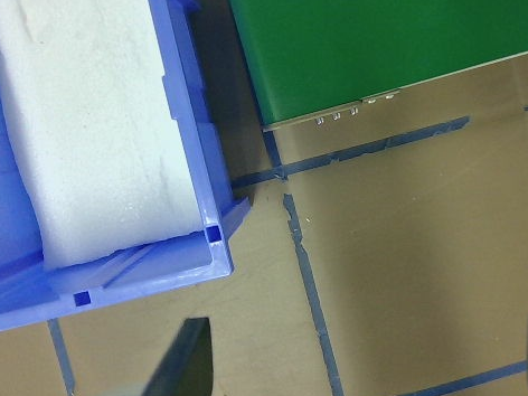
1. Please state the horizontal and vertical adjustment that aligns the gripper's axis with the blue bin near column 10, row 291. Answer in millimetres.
Left: 256 mm; down: 83 mm.
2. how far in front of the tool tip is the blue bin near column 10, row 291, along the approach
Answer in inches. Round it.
9 in.
